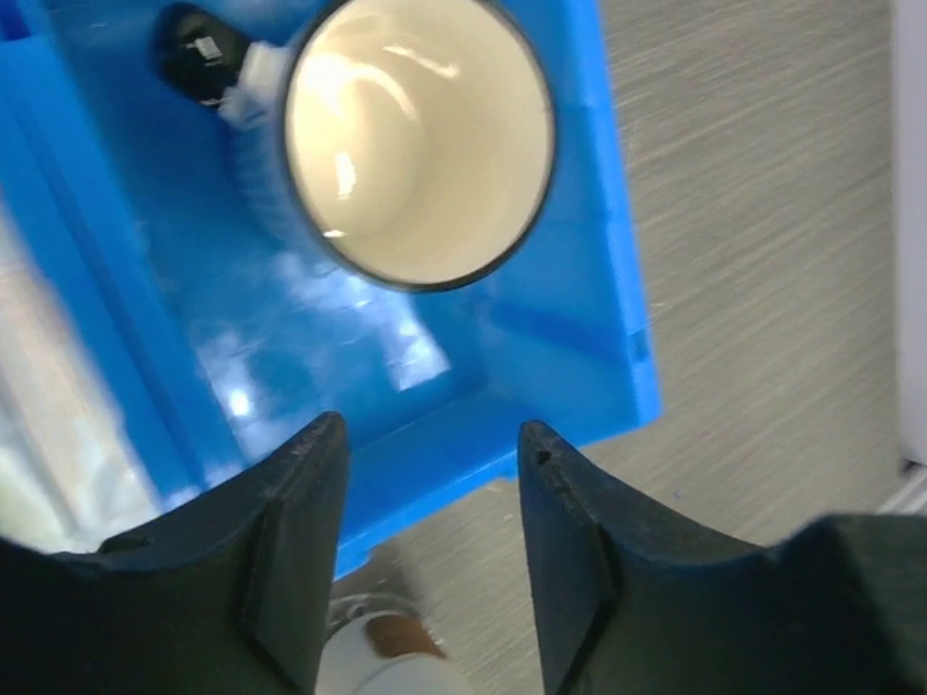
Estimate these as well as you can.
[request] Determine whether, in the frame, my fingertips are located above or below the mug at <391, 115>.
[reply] Below
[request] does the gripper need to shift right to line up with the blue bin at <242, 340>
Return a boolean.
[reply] False
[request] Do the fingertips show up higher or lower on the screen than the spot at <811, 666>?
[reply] Higher
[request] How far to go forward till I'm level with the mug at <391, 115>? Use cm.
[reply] 15.6 centimeters
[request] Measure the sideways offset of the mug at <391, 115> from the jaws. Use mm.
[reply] Left 17 millimeters
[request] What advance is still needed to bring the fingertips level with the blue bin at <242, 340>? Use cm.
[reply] 8.8 centimeters
